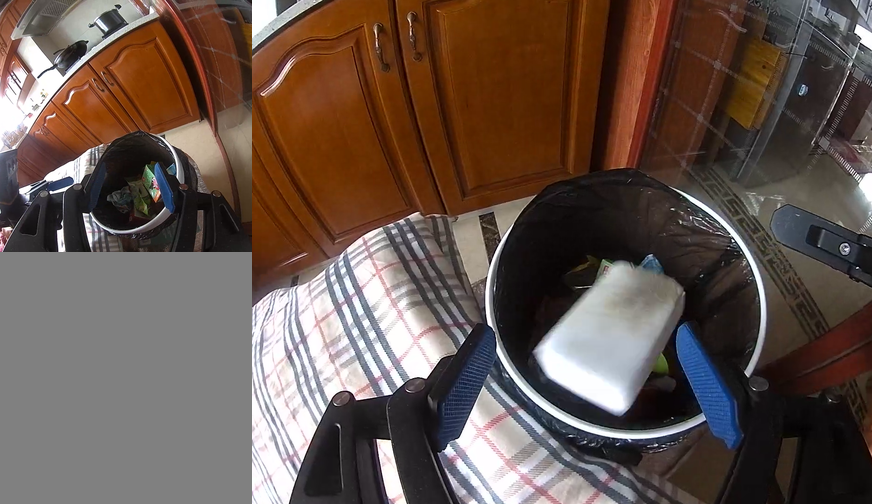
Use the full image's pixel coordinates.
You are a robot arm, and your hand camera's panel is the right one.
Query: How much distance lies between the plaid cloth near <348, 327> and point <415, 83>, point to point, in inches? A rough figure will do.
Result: roughly 21 inches
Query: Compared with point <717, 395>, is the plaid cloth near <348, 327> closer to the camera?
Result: Nope
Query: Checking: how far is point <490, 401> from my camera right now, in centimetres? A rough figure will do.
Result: Its depth is about 17 centimetres.
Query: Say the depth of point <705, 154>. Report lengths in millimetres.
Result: About 482 millimetres.
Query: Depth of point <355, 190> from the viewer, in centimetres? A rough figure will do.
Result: Point <355, 190> sits about 62 centimetres away.
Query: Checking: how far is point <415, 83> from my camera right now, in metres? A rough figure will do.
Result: Close to 0.49 metres.
